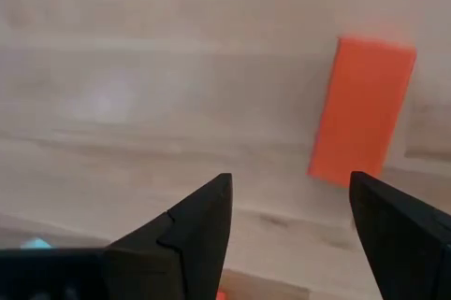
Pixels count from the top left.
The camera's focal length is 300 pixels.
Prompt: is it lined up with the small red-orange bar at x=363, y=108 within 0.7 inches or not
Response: No

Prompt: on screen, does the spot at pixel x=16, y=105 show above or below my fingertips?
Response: Above

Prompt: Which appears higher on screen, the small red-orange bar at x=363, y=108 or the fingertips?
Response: The small red-orange bar at x=363, y=108

